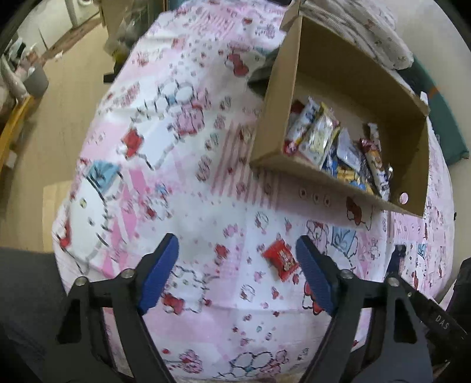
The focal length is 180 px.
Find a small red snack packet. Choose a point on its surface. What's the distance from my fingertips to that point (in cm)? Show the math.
Where the fingertips would meet: pixel (236, 236), depth ≈ 13.1 cm
Small red snack packet: pixel (279, 259), depth ≈ 18.3 cm
Ahead = object depth − fingertip depth = 18.3 − 13.1 = 5.2 cm
Right of the fingertips ≈ 4.7 cm
Down from the fingertips ≈ 4.2 cm
Straight-line distance = √(ahead² + right² + down²) = √(5.2² + 4.7² + 4.2²) = 8.2 cm
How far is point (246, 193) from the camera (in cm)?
20.8
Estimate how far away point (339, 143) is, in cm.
21.8
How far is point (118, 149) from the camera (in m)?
0.183
